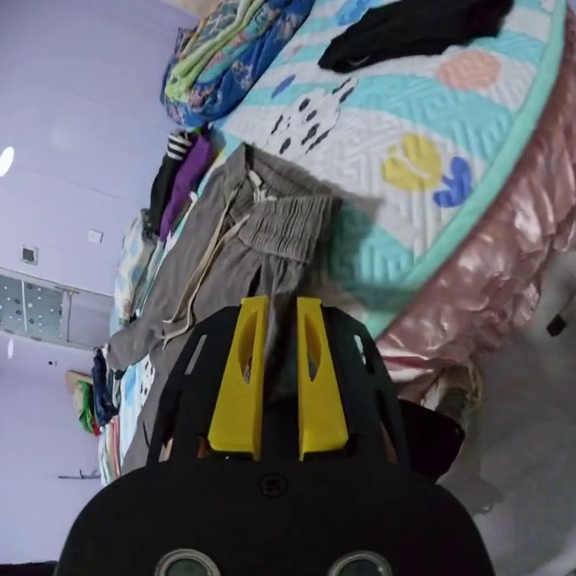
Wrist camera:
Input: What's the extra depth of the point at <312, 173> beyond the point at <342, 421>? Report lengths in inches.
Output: Close to 6.9 in.
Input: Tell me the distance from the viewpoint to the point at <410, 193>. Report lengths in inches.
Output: Roughly 6.3 in.
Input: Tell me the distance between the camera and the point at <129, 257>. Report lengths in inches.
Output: Roughly 27.0 in.
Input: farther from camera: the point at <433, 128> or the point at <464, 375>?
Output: I think the point at <464, 375>.
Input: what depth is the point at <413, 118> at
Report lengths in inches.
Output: Depth: 6.1 in.
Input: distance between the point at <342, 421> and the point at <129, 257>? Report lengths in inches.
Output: Around 32.9 in, point to point.
